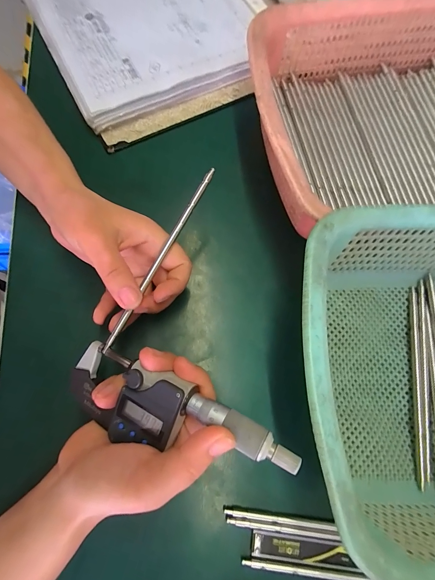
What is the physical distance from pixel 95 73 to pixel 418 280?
1.222 ft

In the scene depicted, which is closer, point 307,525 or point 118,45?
point 307,525

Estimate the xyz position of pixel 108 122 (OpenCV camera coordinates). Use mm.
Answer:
(-110, -163, 301)

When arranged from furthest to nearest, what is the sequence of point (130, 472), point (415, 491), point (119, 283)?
1. point (415, 491)
2. point (119, 283)
3. point (130, 472)

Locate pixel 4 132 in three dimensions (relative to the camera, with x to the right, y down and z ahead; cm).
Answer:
(-17.0, -12.3, 23.3)

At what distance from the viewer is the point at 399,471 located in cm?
22.0

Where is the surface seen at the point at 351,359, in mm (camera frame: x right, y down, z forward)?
(113, 62, 251)

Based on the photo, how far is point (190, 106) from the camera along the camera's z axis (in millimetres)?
327

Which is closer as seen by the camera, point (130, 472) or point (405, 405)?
point (130, 472)

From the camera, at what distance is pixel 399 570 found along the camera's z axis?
5.40 inches

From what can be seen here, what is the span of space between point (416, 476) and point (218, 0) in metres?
0.504

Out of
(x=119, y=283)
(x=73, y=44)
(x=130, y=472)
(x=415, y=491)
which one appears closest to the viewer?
(x=130, y=472)

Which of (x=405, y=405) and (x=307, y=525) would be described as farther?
(x=405, y=405)

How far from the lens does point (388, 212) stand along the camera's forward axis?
211 mm

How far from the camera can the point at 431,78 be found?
0.331 meters

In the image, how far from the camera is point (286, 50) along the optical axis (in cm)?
30.2

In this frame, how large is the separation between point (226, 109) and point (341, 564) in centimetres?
42.3

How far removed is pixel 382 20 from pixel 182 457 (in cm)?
40.7

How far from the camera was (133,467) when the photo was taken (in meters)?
0.147

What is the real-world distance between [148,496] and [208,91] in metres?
0.372

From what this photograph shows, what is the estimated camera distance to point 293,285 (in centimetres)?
27.1

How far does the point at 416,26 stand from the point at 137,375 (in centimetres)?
41.2

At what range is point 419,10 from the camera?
0.308 metres
